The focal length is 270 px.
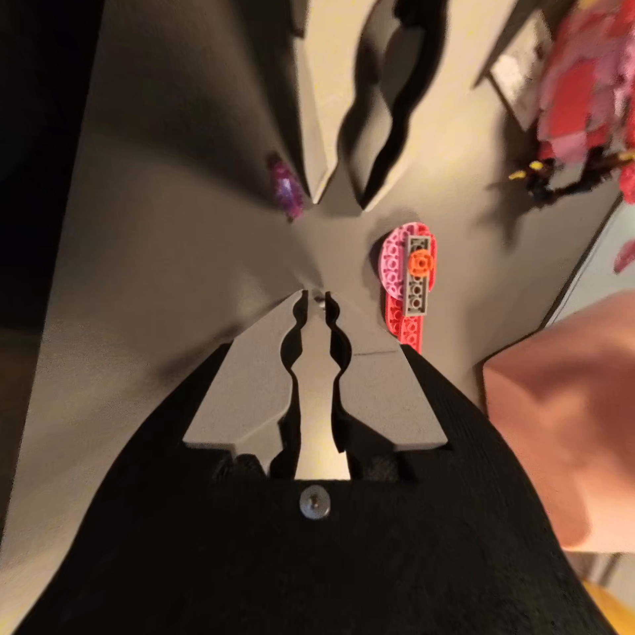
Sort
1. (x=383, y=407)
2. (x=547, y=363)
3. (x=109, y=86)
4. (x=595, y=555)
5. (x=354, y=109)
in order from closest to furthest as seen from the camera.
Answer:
1. (x=383, y=407)
2. (x=109, y=86)
3. (x=354, y=109)
4. (x=547, y=363)
5. (x=595, y=555)

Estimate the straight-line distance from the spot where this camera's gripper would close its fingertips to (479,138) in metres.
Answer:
0.14

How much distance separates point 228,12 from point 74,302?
0.500ft

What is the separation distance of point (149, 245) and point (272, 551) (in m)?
0.14

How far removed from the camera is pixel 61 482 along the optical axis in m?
0.14

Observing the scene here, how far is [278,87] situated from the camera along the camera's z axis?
134 millimetres

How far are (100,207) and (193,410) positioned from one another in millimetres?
112

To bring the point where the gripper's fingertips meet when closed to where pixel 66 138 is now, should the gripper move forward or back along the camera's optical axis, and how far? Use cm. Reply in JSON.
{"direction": "forward", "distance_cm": 3.5}

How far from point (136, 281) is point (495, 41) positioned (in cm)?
17.9

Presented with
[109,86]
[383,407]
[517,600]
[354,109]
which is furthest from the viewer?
[354,109]

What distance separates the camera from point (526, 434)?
180 millimetres

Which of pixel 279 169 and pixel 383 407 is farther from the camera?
pixel 279 169

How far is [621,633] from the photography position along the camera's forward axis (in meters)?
0.26

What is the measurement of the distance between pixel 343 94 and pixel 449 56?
4.1 centimetres

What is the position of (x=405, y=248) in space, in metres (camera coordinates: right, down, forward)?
(0.053, -0.041, 0.159)

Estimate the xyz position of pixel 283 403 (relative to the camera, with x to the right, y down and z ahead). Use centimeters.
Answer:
(-1.0, 2.4, 7.4)

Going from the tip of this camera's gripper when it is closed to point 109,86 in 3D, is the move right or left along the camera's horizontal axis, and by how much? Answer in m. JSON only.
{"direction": "left", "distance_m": 0.090}

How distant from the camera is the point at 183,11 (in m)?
0.12

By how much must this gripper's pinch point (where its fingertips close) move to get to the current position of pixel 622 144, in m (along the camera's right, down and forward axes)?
(0.176, -0.086, 0.000)

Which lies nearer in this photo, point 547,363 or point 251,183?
point 251,183

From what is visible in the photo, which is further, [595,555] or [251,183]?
[595,555]

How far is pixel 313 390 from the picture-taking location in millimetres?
170

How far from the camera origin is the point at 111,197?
12.3 centimetres

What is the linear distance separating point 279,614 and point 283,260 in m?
0.14

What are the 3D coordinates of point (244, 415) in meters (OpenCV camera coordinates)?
(-0.019, 0.026, 0.071)

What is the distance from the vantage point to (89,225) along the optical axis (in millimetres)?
122

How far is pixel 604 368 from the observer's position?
0.539ft
